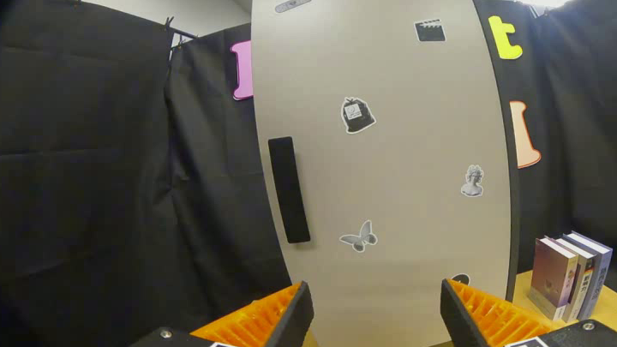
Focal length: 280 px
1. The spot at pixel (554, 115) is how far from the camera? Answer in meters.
0.784 meters
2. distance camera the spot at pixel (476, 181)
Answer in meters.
0.309 meters
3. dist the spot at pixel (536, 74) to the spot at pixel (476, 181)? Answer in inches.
39.0 inches
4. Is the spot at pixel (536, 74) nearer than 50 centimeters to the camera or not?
No
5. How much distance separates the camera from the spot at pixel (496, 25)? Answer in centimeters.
84.7 centimeters
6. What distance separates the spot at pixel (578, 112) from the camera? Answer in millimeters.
676 millimeters
